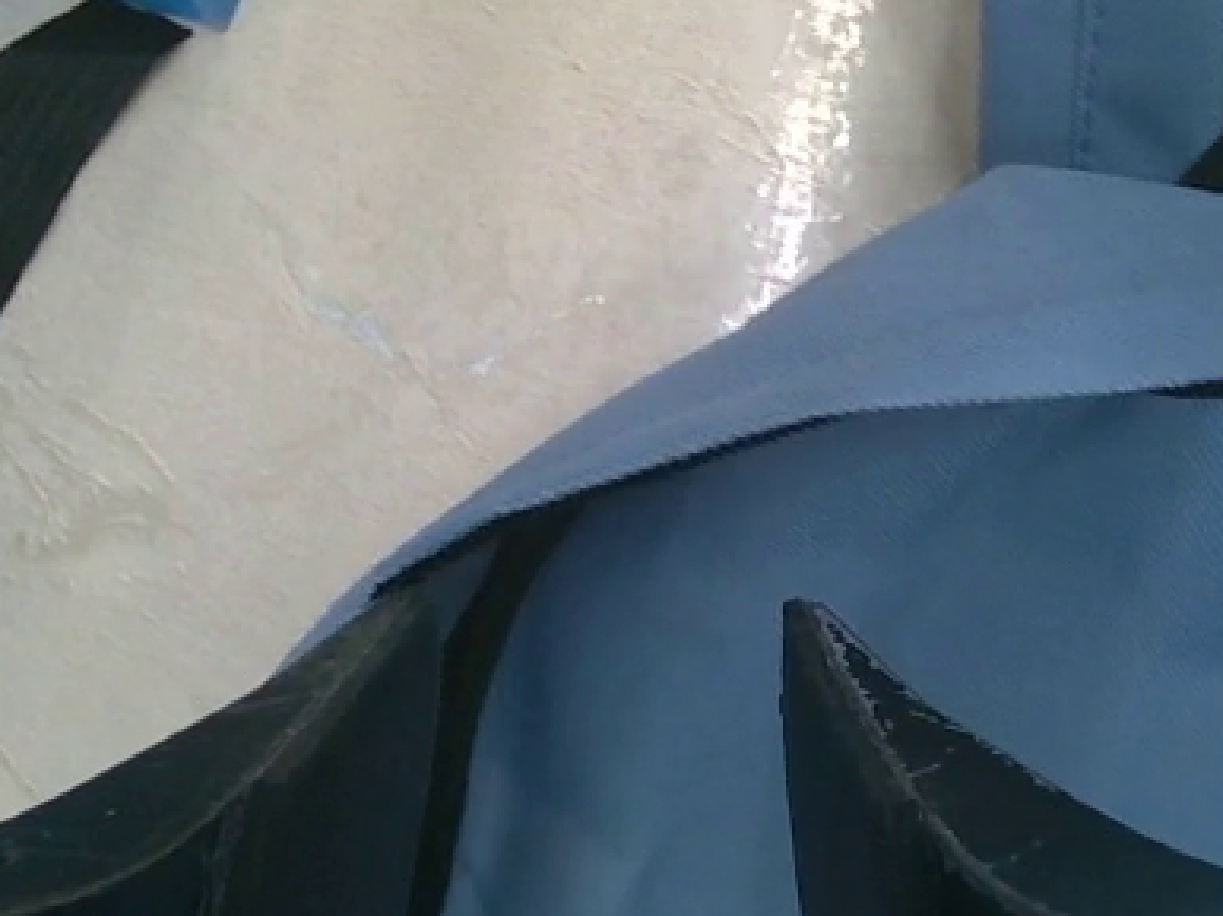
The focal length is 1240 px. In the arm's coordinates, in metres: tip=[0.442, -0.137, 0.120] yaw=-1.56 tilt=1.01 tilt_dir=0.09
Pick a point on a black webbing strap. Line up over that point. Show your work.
Black webbing strap: pixel (61, 83)
Where the gripper would land: (674, 637)
Error right in the picture: about -0.138 m
Error up in the picture: about 0.119 m
Picture right, in the arm's axes = (cos(yaw), sin(yaw)) = (cos(-1.56), sin(-1.56)) = (0.011, -1.000)
Picture up, in the arm's axes = (-sin(yaw), cos(yaw)) = (1.000, 0.011)
Move = error right * picture right + error up * picture up = -0.138 * (0.011, -1.000) + 0.119 * (1.000, 0.011) = (0.117, 0.139) m
New position = tip + move = (0.442, -0.137) + (0.117, 0.139) = (0.559, 0.002) m
Distance to move = sqrt(0.117^2 + 0.139^2) = 0.182 m
Lined up to begin with (within 0.02 m)? 0.182 >= 0.02, so no
